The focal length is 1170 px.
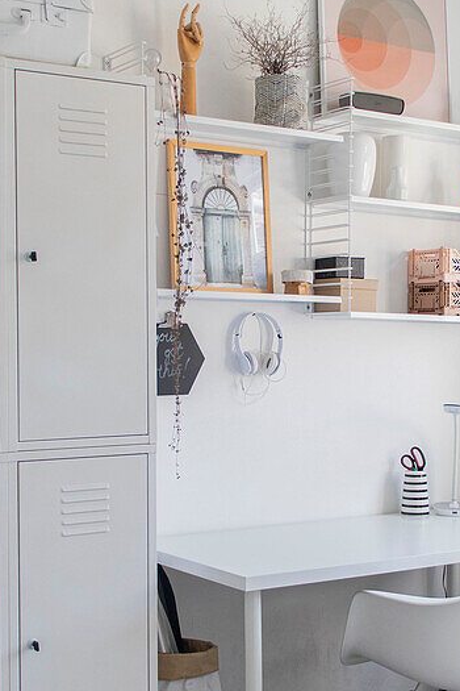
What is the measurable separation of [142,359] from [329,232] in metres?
1.00

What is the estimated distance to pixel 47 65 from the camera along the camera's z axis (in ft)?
8.71

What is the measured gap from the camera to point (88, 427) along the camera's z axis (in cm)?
269

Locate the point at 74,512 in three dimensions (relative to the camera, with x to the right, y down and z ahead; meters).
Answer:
(-0.35, 0.38, 2.67)

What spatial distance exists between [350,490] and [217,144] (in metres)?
1.14

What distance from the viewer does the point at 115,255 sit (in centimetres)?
272

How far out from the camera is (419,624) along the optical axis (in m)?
2.79

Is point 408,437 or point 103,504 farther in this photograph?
point 408,437

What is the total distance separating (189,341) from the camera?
3.26m

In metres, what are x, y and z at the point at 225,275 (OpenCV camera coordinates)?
(-0.01, -0.20, 3.31)

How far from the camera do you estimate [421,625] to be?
279 centimetres

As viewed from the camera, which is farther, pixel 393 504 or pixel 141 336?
pixel 393 504

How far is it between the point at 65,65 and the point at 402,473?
1759 millimetres

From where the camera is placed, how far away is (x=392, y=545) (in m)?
3.12

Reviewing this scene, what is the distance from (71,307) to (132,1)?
3.34 ft

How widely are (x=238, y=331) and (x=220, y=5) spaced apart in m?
0.93

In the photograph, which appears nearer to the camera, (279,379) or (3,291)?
(3,291)

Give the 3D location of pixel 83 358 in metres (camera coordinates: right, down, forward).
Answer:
(-0.33, 0.03, 2.68)

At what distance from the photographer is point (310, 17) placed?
3552mm

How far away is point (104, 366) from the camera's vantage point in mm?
2708

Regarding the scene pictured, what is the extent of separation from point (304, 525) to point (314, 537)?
7.8 inches
